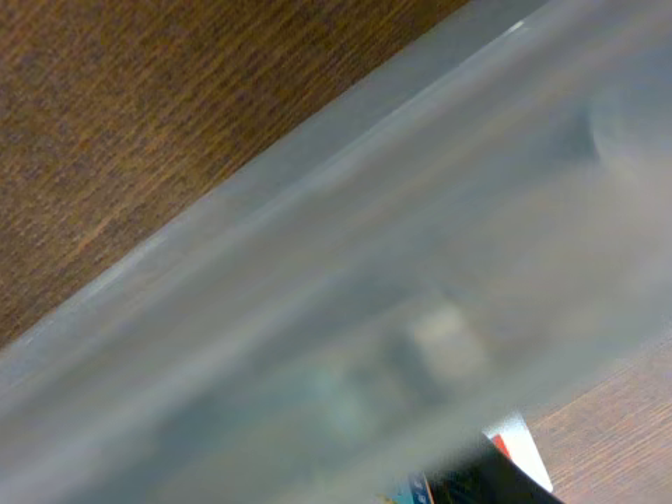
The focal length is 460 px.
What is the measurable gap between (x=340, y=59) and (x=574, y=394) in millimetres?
126

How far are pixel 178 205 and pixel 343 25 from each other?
56 millimetres

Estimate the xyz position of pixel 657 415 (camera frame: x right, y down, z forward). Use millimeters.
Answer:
(110, 56, 156)

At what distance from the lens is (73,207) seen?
107 mm

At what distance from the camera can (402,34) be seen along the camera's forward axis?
0.329ft

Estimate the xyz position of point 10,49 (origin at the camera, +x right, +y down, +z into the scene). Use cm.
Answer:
(-6.8, -4.2, 9.3)

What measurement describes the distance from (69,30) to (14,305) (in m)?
0.070

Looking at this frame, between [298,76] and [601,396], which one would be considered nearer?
[298,76]

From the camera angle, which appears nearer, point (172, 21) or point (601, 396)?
point (172, 21)

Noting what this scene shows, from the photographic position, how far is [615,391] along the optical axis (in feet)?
0.491

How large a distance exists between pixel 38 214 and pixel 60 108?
2.7 centimetres

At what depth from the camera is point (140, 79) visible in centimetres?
9.8

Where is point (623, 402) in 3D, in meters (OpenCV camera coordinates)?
(0.096, 0.050, 0.152)

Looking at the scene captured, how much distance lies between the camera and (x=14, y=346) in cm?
11.9

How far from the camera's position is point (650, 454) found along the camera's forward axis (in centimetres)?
16.4

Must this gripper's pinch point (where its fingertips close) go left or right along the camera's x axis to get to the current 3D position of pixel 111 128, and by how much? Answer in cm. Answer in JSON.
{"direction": "left", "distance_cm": 4.8}

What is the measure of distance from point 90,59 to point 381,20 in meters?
0.063

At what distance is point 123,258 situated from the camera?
113 mm

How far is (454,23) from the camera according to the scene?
9.7 centimetres

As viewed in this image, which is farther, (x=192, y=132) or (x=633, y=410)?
(x=633, y=410)

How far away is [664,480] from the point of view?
0.170 m

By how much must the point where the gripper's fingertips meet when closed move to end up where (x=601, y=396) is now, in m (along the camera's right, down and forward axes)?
(0.090, 0.014, 0.055)

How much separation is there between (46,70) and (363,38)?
0.224 ft

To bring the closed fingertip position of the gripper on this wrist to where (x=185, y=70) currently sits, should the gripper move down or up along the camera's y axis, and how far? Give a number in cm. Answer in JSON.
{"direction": "up", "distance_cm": 7.3}

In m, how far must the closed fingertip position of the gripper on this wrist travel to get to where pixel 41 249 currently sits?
0.079
